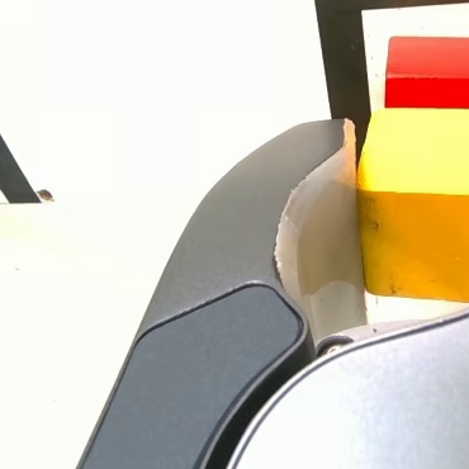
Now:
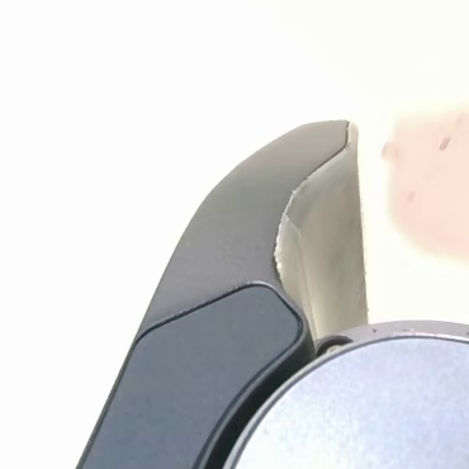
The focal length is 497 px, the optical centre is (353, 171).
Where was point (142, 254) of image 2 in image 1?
out of view
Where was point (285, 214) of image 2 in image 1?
moved
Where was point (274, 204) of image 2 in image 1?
moved
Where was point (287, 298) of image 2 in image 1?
on the gripper
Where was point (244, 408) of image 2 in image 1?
on the gripper
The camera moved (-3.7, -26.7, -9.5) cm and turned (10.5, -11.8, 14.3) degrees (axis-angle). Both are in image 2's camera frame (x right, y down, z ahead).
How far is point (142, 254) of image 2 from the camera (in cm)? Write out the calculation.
In image 1: out of view, so can't triangulate
Estimated depth ~ 23.0 cm
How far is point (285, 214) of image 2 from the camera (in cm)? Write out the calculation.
In image 1: it moved, so can't triangulate
Estimated depth ~ 8.4 cm
